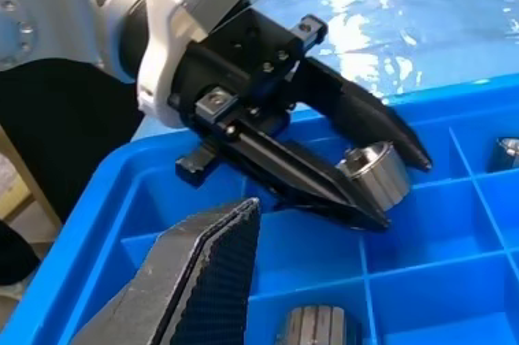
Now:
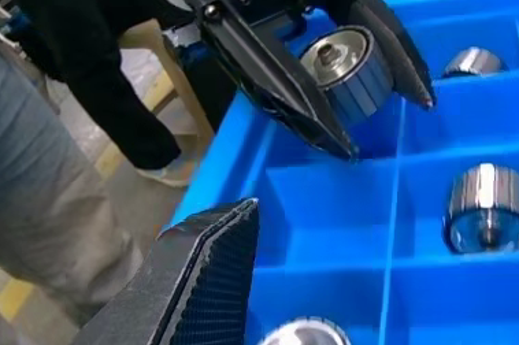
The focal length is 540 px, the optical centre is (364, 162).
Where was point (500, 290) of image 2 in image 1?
out of view
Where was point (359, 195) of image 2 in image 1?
hidden
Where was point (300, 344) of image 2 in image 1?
out of view
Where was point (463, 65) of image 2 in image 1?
hidden
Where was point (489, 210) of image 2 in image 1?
out of view
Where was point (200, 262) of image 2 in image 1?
on the gripper
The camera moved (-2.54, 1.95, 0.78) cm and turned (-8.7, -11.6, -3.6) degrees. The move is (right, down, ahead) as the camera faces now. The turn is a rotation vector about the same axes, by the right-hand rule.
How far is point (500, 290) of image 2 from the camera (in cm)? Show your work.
In image 1: out of view, so can't triangulate
Depth ≈ 16.9 cm
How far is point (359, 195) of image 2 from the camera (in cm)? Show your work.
In image 1: hidden, so can't triangulate
Depth ≈ 21.3 cm
